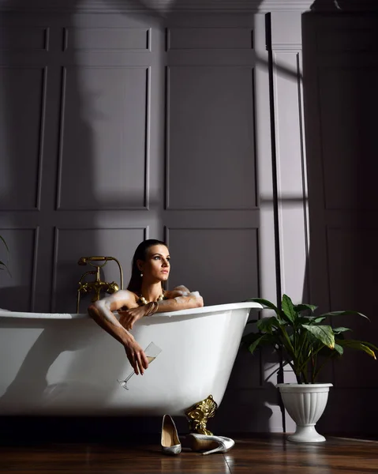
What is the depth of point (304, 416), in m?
2.12
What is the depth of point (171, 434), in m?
1.81
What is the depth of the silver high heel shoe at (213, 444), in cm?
181.6
